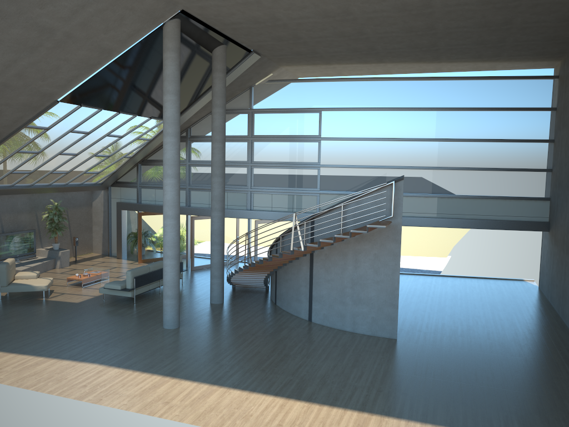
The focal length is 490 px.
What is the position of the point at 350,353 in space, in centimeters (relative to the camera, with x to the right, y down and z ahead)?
(135, 286, 1007)

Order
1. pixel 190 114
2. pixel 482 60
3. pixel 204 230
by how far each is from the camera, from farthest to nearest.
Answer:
1. pixel 204 230
2. pixel 190 114
3. pixel 482 60

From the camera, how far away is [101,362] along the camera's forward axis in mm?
9313

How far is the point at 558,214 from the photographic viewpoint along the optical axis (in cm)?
1399

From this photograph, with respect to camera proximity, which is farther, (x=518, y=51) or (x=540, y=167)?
(x=540, y=167)

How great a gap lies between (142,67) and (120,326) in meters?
6.26

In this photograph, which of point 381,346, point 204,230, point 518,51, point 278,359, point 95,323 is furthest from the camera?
point 204,230

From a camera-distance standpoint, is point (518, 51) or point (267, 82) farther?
point (267, 82)

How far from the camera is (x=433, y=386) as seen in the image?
8.58 meters

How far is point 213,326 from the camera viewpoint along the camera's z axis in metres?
11.6

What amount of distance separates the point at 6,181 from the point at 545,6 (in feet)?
49.3

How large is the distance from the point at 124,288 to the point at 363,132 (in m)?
8.77

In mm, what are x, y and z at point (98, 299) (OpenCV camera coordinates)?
(-5156, 2397, 13670)

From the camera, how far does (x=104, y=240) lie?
67.5 ft

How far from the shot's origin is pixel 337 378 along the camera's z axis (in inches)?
348

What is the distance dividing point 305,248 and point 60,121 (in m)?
7.39

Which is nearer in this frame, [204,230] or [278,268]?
[278,268]

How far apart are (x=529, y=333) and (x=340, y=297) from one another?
4517mm

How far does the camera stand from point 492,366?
9.56 m

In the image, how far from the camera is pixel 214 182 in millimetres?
13253

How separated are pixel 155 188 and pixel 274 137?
17.4 feet

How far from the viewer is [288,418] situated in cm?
738

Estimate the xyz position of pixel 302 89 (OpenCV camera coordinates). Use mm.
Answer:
(603, -4127, 16448)
